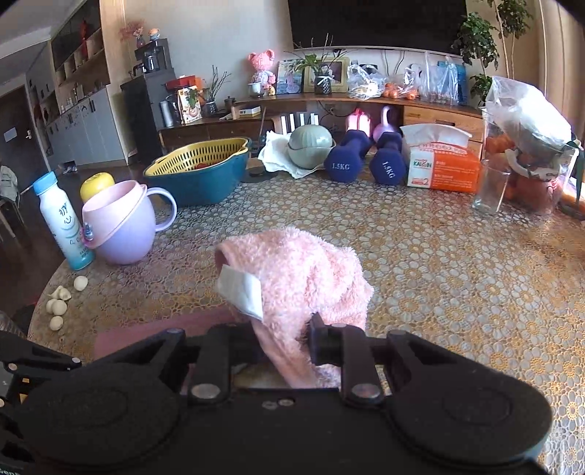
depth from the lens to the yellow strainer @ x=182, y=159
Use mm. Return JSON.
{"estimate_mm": 510}
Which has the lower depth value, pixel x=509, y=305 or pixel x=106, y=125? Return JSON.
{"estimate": "pixel x=509, y=305"}
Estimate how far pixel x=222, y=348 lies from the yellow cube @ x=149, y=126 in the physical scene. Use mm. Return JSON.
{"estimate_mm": null}
